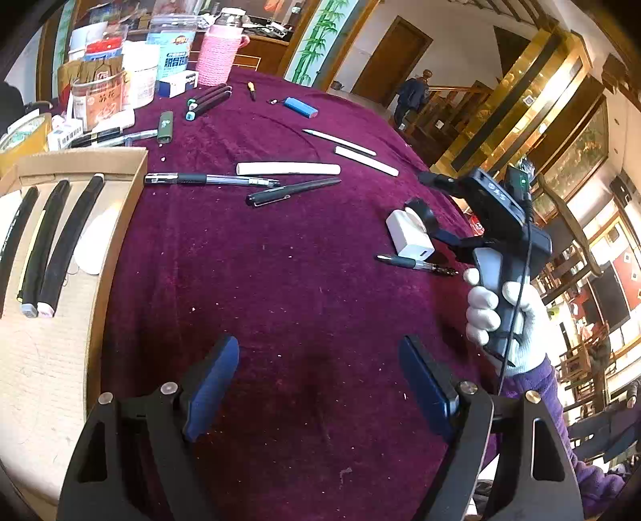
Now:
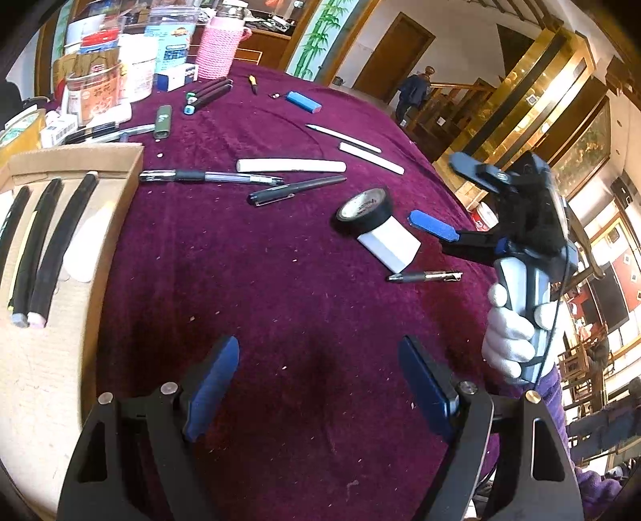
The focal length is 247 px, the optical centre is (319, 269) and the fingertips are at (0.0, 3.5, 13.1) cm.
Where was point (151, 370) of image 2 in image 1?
[156, 360]
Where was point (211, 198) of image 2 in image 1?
[212, 200]
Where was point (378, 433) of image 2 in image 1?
[372, 427]
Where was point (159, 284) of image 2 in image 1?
[162, 281]
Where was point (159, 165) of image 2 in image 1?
[163, 169]
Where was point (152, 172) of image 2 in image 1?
[156, 175]
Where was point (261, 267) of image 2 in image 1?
[258, 266]
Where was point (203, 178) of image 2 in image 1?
[204, 180]
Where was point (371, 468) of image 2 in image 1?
[366, 464]
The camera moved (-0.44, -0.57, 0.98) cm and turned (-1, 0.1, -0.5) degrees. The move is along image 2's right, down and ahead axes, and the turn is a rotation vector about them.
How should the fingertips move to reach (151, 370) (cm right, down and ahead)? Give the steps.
In image 1: (156, 360)
Lens distortion: too large to triangulate
Estimated depth ≈ 11.4 cm
Right of the camera ≈ -10.0 cm
Down from the camera ≈ 6.1 cm
From the fingertips = (right, down, depth) − fingertips = (-10.0, 6.1, 11.4) − (0.0, 3.5, 13.1) = (-10.0, 2.6, -1.7) cm
If I closed now, would that point be between the fingertips? no
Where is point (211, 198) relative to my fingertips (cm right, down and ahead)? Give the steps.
In image 1: (212, 200)
Lens distortion: too large to triangulate
Estimated depth ≈ 20.2 cm
Right of the camera ≈ -9.7 cm
Down from the camera ≈ -6.5 cm
From the fingertips = (right, down, depth) − fingertips = (-9.7, -6.5, 20.2) − (0.0, 3.5, 13.1) = (-9.7, -10.0, 7.1) cm
If I closed now, would that point be between the fingertips? no
